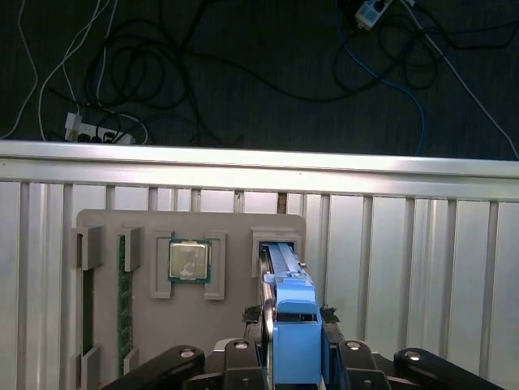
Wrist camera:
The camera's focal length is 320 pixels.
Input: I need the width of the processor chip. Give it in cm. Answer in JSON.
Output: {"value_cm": 3.5}
